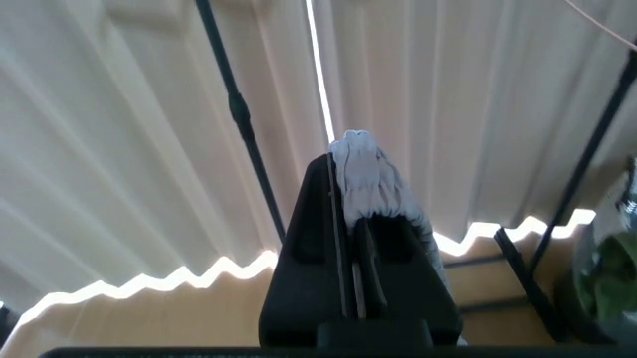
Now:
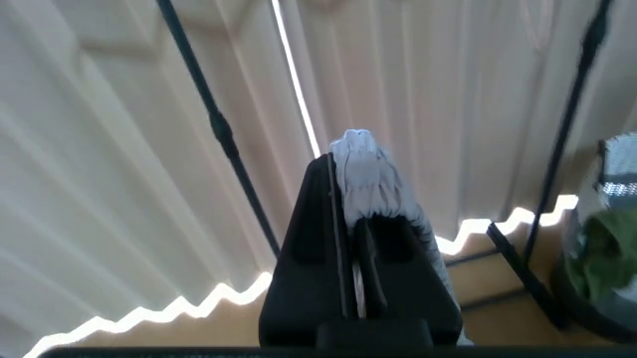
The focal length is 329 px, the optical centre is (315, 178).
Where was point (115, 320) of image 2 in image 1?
[118, 286]
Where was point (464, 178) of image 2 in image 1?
[479, 181]
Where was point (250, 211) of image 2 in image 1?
[259, 192]
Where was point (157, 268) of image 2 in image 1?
[164, 238]
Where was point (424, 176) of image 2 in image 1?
[439, 175]
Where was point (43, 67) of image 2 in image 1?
[66, 29]
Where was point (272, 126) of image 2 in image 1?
[290, 110]
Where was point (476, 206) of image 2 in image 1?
[487, 210]
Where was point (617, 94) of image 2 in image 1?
out of view
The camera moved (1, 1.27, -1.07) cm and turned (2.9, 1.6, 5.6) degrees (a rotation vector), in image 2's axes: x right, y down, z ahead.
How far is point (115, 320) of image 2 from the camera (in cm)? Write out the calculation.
In image 1: (118, 286)
Lens distortion: small
Corrected for the turn = (118, 286) rotated by (-2.9, -1.6, -5.6) degrees = (114, 327)
Disparity in y = 327 - 320 = 7 px, too small to triangulate
Depth by eye ≈ 136.2 cm
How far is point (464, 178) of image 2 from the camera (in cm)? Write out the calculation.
In image 1: (479, 181)
Lens distortion: small
Corrected for the turn = (479, 181) rotated by (-2.9, -1.6, -5.6) degrees = (468, 182)
Disparity in x = 468 - 464 = 4 px, too small to triangulate
Depth by eye ≈ 105.5 cm
